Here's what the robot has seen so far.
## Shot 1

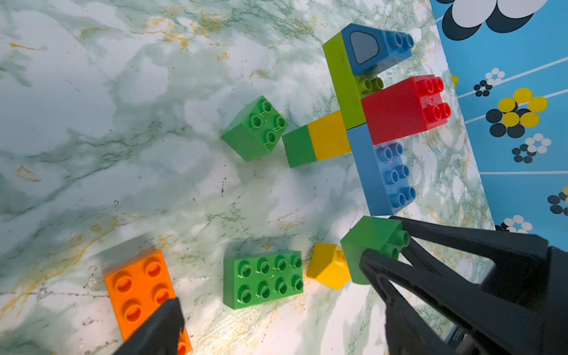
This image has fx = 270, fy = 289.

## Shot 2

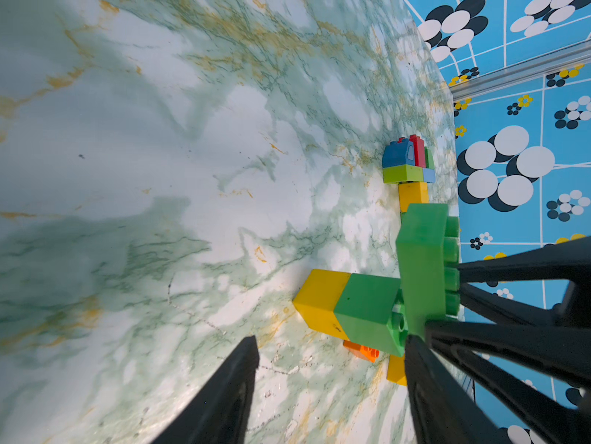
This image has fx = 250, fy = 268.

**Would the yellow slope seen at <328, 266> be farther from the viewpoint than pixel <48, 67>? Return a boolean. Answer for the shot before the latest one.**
true

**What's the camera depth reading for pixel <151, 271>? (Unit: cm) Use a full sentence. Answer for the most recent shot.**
The depth of pixel <151, 271> is 12.9 centimeters.

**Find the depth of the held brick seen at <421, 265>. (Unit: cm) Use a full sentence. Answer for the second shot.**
The picture puts the held brick seen at <421, 265> at a depth of 10.1 centimeters.

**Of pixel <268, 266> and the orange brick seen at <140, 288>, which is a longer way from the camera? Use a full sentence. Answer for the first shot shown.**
Given pixel <268, 266> and the orange brick seen at <140, 288>, the farther one from the lens is pixel <268, 266>.

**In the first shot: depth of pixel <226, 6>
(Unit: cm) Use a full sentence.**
Looking through the camera, pixel <226, 6> is about 24.1 centimeters away.

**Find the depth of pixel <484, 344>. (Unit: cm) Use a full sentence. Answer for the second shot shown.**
From the lens, pixel <484, 344> is about 9.6 centimeters away.

